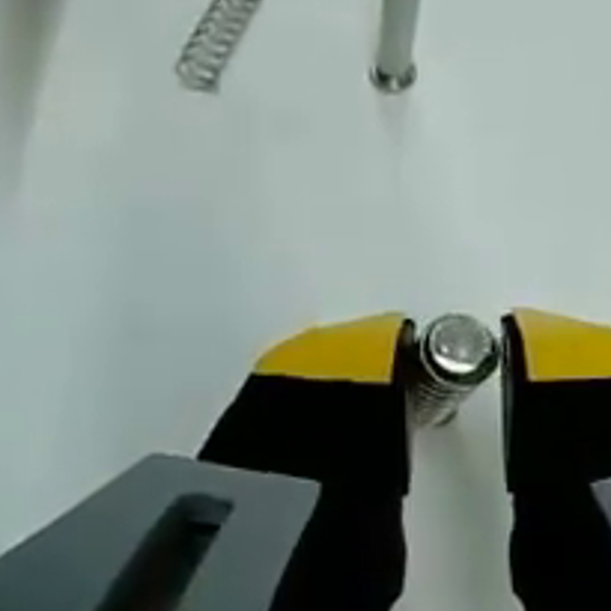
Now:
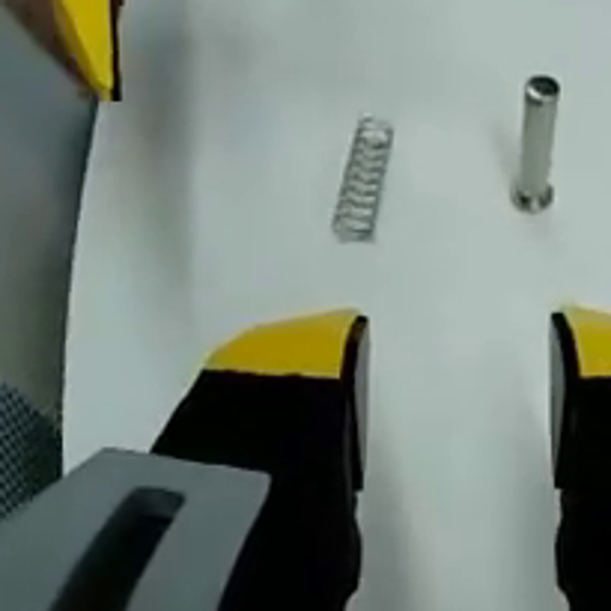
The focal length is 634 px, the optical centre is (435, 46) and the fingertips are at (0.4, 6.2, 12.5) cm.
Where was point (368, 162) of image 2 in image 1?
[231, 11]
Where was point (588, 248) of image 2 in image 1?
[443, 142]
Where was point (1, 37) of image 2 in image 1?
out of view
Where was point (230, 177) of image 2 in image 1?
[97, 10]
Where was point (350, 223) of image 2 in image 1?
[197, 70]
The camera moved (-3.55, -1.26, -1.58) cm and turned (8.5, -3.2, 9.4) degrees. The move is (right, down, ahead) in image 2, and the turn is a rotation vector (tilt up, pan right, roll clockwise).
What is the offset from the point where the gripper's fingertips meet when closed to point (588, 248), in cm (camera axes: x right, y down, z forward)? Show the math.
In image 1: (443, 142)
Lens distortion: too large to triangulate
Estimated depth ≈ 21.9 cm
Right of the camera ≈ 5.6 cm
Down from the camera ≈ 7.4 cm
From the fingertips = (right, down, depth) - fingertips = (5.6, 7.4, 21.9) - (0.4, 6.2, 12.5) = (5.2, 1.2, 9.4) cm
If I closed now, would that point be between the fingertips? no
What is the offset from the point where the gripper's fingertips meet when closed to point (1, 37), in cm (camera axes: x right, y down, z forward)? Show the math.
In image 1: out of view, so can't triangulate
Estimated depth ≈ 24.8 cm
Right of the camera ≈ -20.5 cm
Down from the camera ≈ -0.4 cm
From the fingertips = (right, down, depth) - fingertips = (-20.5, -0.4, 24.8) - (0.4, 6.2, 12.5) = (-20.9, -6.6, 12.3) cm
If I closed now, would that point be between the fingertips? no
